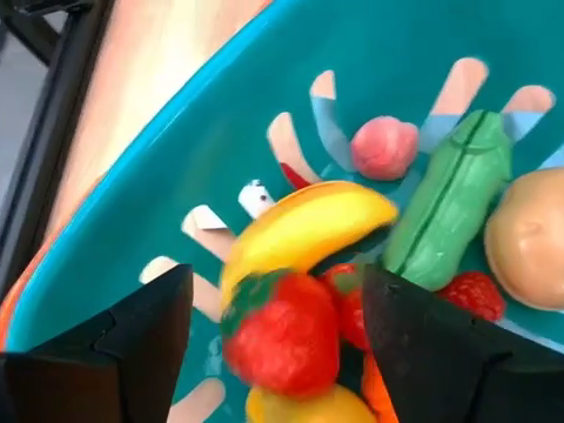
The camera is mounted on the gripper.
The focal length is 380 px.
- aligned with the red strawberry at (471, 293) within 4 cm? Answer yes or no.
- No.
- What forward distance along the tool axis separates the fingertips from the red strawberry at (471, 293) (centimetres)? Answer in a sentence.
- Moving straight along its axis, the tool tip reaches the level of the red strawberry at (471, 293) after 4.2 cm.
